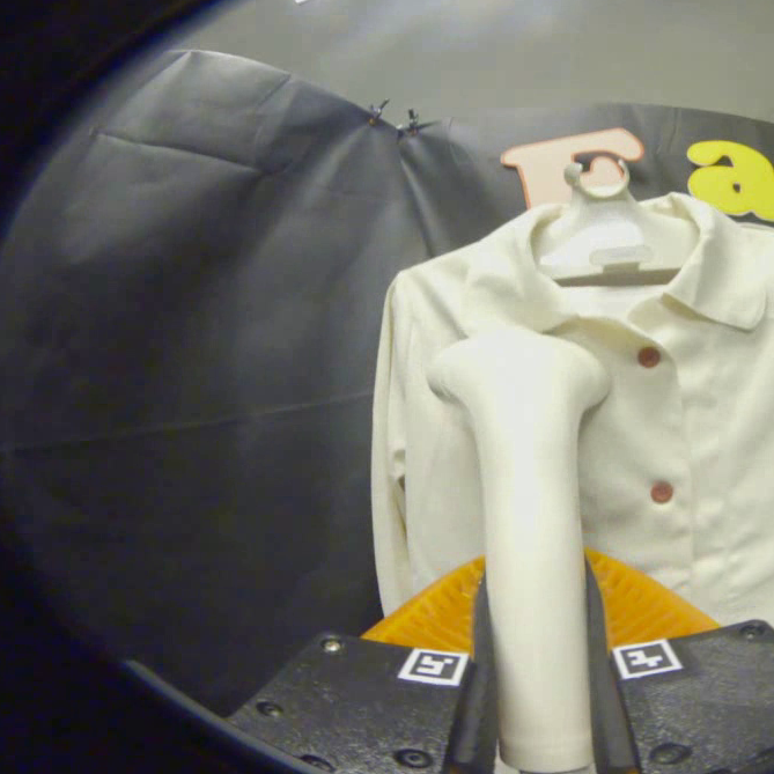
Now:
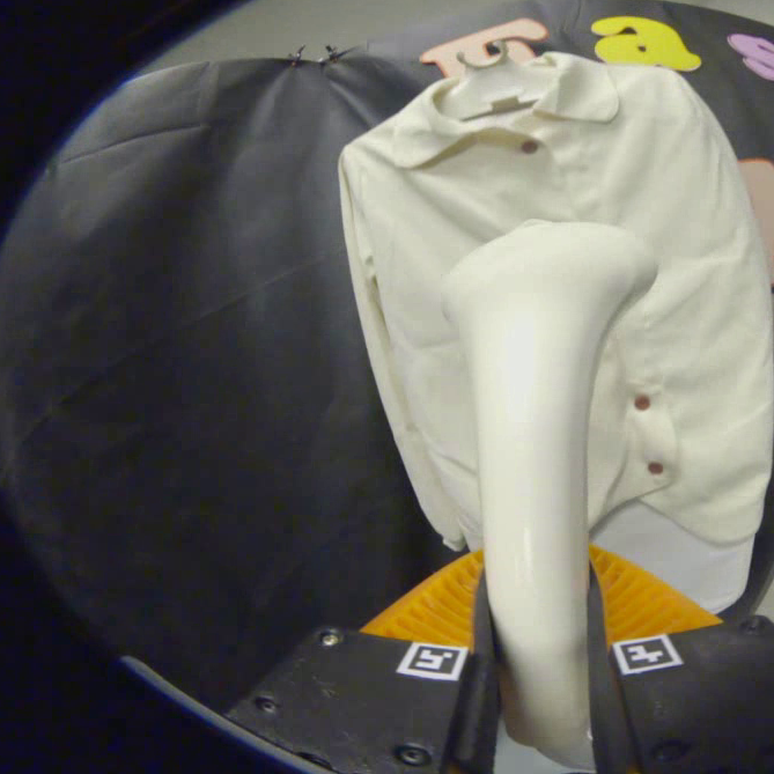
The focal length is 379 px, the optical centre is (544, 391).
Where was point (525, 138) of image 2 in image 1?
[646, 342]
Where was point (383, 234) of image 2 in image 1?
[421, 432]
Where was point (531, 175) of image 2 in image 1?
[643, 400]
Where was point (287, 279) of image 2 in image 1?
[294, 413]
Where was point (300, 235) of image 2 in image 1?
[322, 359]
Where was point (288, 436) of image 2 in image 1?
[261, 593]
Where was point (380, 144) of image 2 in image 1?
[446, 287]
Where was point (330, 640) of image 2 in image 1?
on the gripper
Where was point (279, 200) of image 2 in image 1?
[309, 305]
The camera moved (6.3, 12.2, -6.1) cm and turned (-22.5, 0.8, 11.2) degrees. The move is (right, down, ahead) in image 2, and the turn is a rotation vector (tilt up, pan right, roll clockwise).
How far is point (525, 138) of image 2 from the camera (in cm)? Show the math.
Match in image 1: (646, 342)
Lens distortion: too large to triangulate
Estimated depth ≈ 26.3 cm
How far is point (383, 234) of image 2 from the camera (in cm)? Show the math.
Match in image 1: (421, 432)
Lens distortion: too large to triangulate
Estimated depth ≈ 30.9 cm
